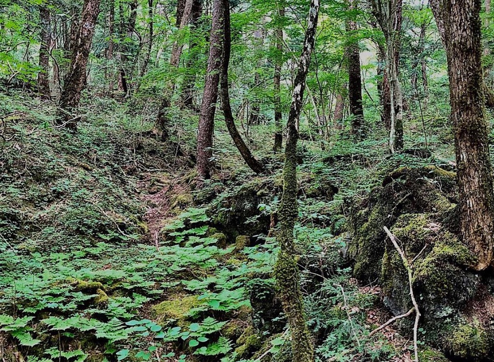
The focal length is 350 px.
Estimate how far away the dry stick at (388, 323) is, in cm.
300.2
